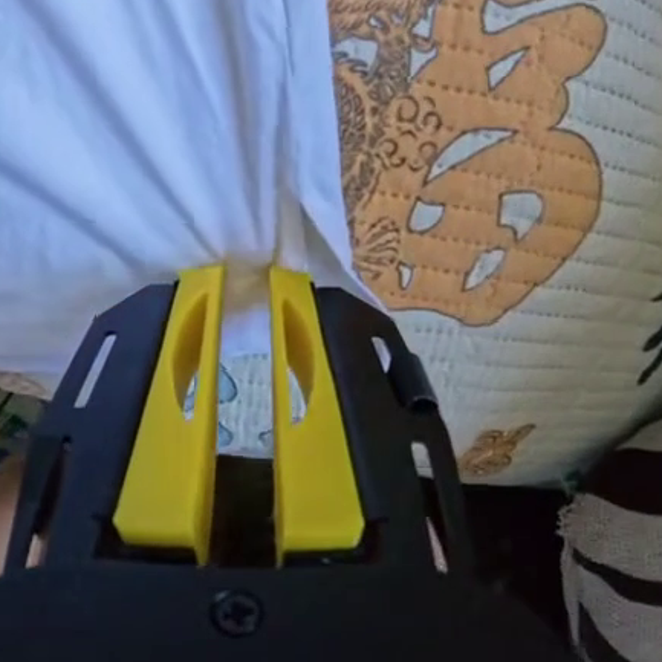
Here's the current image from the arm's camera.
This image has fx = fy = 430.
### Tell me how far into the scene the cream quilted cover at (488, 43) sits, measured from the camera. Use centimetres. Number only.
10.6

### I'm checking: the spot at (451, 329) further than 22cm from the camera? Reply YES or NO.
NO

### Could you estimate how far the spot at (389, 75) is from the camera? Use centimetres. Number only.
11.1

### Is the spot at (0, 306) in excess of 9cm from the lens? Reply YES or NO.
YES

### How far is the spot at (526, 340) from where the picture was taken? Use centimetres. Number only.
16.7

